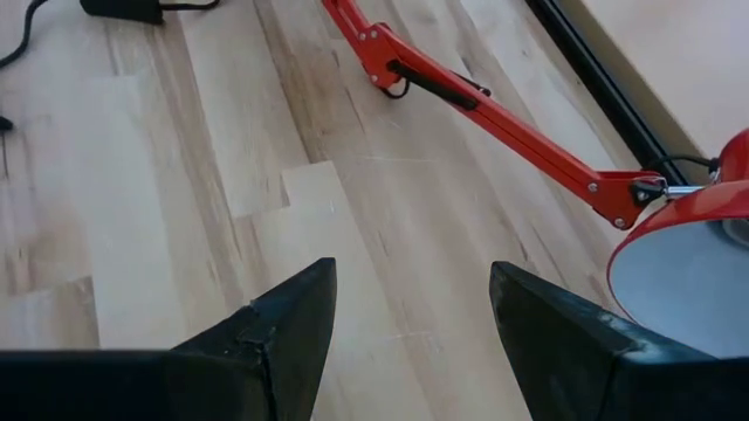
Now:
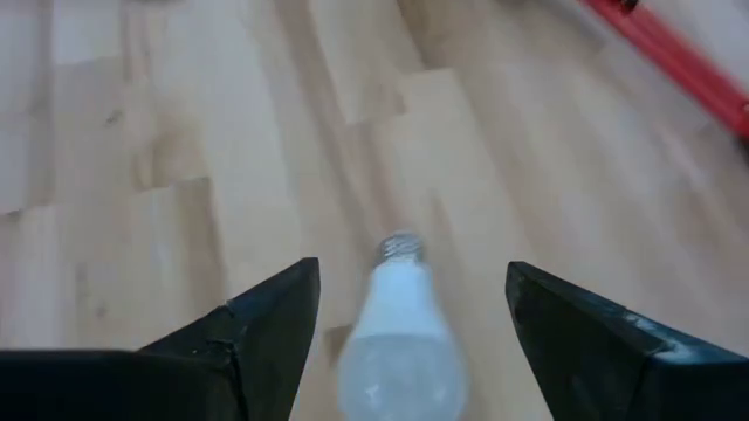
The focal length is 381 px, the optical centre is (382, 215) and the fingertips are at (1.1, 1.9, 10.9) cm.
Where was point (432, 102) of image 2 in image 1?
[314, 193]
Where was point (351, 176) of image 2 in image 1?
[236, 265]
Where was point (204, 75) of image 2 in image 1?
[91, 173]
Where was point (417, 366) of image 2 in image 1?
out of view
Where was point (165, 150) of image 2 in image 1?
[44, 253]
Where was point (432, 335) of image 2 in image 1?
out of view
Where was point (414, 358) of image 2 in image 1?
out of view
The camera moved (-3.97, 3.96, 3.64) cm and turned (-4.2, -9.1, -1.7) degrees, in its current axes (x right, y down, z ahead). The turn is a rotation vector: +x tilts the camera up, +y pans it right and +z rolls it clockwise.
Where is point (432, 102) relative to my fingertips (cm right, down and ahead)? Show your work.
Match in image 1: (314, 193)
Lens distortion: small
With the camera's turn undone = (314, 193) rotated by (4.2, 9.1, 1.7) degrees = (376, 164)
Shift in y = 164 - 102 = 62 px
Pixels from centre = 164 - 215 = -51 px
Depth = (focal length * move down - pixels from centre * move ahead) / shift = (381 * 3.96 - (-51) * 3.64) / 62 = (1508.76 - (-185.64)) / 62 = 1694.4 / 62 = 27.3 cm
Right of the camera = (x - centre x) * depth / focal length = (432 - 382) * 27.3 / 381 = 3.6 cm
Down from the camera = (y - centre y) * depth / focal length = (102 - 215) * 27.3 / 381 = -8.1 cm
From the fingertips = (right, down, depth) - fingertips = (3.6, -8.1, 27.3) - (1.1, 1.9, 10.9) = (2.5, -10.0, 16.4) cm
If I closed now, would that point be between the fingertips? no
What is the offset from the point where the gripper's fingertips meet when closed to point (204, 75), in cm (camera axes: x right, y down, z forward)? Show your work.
Match in image 1: (91, 173)
Lens distortion: small
With the camera's turn undone = (91, 173) rotated by (4.2, 9.1, 1.7) degrees = (176, 143)
Shift in y = 143 - 75 = 68 px
Pixels from centre = 143 - 215 = -72 px
Depth = (focal length * move down - pixels from centre * move ahead) / shift = (381 * 3.96 - (-72) * 3.64) / 68 = (1508.76 - (-262.08)) / 68 = 1770.84 / 68 = 26.0 cm
Right of the camera ≈ -12.3 cm
Down from the camera ≈ -9.7 cm
From the fingertips = (right, down, depth) - fingertips = (-12.3, -9.7, 26.0) - (1.1, 1.9, 10.9) = (-13.4, -11.6, 15.1) cm
If I closed now, would that point be between the fingertips? no
